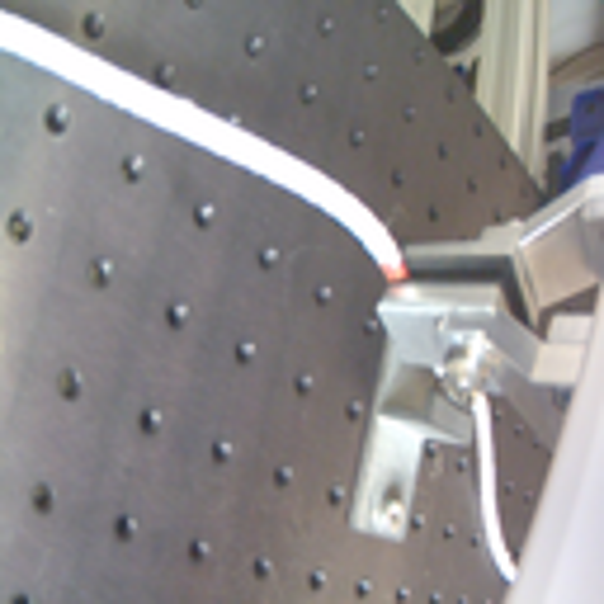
The depth of pixel x=431, y=143 is 22 cm.
The depth of the fixture located at x=427, y=389 is 18 cm.
The depth of pixel x=153, y=394 is 14 cm.
